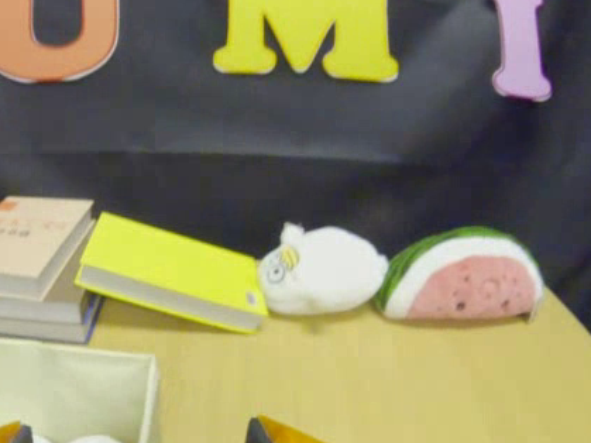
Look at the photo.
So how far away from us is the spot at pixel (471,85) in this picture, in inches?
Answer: It's 25.9 in away.
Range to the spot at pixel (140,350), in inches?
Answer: That's 16.9 in.
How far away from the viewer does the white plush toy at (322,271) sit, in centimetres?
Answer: Roughly 51.1 cm.
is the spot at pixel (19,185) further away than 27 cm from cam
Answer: yes
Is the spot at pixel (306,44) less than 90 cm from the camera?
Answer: yes
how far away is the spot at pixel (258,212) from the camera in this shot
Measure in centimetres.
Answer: The spot at pixel (258,212) sits about 68.0 cm away.
